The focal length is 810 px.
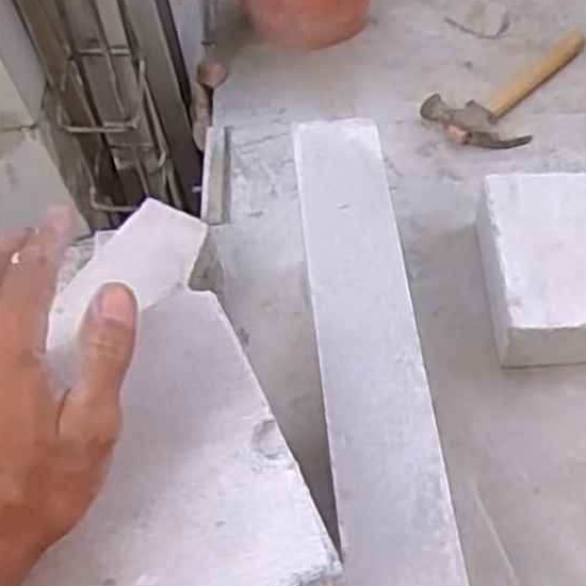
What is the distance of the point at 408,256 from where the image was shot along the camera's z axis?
0.862 metres

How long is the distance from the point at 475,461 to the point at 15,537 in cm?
46.7

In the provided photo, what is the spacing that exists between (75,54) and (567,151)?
1.807 ft

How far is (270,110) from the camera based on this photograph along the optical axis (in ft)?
3.262

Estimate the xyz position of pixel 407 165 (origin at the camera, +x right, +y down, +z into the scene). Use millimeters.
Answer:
(134, -146, 937)

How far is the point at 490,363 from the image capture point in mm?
768

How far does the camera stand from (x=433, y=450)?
528mm

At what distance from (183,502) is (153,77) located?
69.3 centimetres

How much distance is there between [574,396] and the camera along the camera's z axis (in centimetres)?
74.4

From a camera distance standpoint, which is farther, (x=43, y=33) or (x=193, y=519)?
(x=43, y=33)

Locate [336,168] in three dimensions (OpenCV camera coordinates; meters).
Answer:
(0.037, -0.102, 0.677)

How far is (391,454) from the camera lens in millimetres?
530

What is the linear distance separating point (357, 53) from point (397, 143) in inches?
6.19

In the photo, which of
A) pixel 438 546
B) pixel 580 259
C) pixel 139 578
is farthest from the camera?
pixel 580 259

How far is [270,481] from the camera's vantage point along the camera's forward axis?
0.411 metres

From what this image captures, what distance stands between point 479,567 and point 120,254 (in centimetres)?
43.1

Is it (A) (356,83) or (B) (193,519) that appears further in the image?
(A) (356,83)

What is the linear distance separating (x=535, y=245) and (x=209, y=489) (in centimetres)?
46.6

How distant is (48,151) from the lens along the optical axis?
91.0 cm

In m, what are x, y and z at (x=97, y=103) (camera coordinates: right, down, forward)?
(-0.212, -0.207, 0.946)

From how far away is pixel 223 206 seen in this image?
91.7 cm

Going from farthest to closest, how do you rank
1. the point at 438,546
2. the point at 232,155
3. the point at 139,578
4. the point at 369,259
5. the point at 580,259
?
1. the point at 232,155
2. the point at 580,259
3. the point at 369,259
4. the point at 438,546
5. the point at 139,578

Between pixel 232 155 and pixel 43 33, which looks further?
pixel 232 155
